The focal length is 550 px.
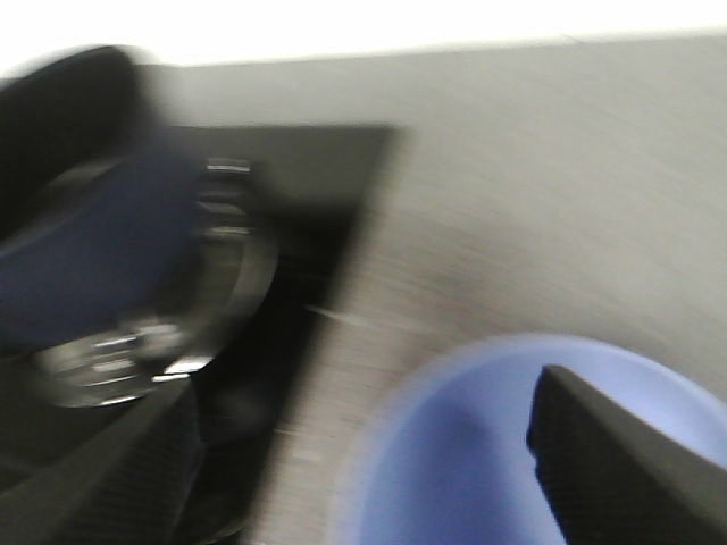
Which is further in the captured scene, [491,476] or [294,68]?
[294,68]

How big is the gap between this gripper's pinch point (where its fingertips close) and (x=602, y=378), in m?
0.14

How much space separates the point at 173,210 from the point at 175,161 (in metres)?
0.03

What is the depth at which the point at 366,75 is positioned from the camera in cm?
50.5

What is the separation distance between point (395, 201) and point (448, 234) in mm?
53

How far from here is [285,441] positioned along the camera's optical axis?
31.5 cm

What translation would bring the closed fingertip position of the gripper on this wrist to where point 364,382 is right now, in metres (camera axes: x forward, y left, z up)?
(0.206, 0.003, -0.039)

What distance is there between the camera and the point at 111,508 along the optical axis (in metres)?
0.08

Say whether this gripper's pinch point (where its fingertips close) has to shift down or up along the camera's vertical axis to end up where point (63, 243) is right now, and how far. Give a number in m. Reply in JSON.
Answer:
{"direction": "up", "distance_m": 0.040}

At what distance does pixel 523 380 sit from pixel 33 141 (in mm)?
290

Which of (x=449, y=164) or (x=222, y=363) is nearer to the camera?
(x=222, y=363)

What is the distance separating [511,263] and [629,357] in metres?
0.13

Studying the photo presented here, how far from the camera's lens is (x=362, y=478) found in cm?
21.9

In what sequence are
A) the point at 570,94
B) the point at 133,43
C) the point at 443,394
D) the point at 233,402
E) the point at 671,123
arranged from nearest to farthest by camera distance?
1. the point at 443,394
2. the point at 233,402
3. the point at 671,123
4. the point at 570,94
5. the point at 133,43

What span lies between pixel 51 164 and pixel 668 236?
13.92 inches

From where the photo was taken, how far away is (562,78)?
428 millimetres

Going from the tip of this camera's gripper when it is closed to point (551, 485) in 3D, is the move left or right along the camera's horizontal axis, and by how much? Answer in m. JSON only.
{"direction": "right", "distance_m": 0.034}

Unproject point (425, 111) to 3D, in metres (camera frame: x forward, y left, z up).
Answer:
(0.451, -0.047, 0.121)

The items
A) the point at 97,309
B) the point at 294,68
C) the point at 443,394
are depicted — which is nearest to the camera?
the point at 443,394

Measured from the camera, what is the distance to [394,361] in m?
0.33

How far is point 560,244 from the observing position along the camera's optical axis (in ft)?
1.12

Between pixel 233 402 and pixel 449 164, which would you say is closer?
pixel 233 402

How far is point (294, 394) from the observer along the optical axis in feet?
1.08

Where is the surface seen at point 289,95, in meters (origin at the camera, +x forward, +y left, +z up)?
(0.519, 0.073, 0.154)

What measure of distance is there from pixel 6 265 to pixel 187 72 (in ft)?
1.34

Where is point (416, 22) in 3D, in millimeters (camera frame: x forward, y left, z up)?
(486, -42, 207)

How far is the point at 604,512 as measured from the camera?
0.09 metres
